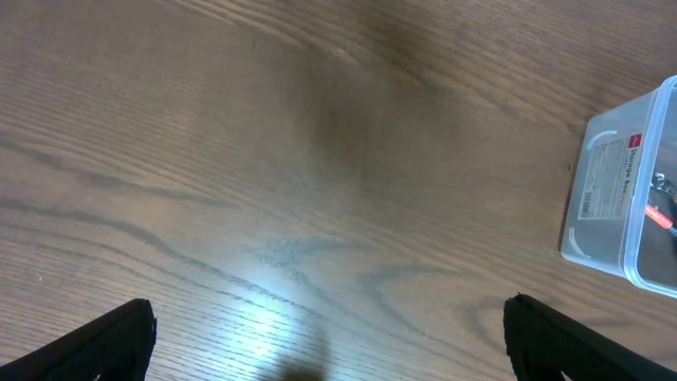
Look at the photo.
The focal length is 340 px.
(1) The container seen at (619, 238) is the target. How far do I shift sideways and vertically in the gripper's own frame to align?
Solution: 23.4 centimetres to the right, 8.9 centimetres down
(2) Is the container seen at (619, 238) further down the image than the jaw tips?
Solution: no
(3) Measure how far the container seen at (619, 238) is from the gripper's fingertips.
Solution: 30.1 centimetres
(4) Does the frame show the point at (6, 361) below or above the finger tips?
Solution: below
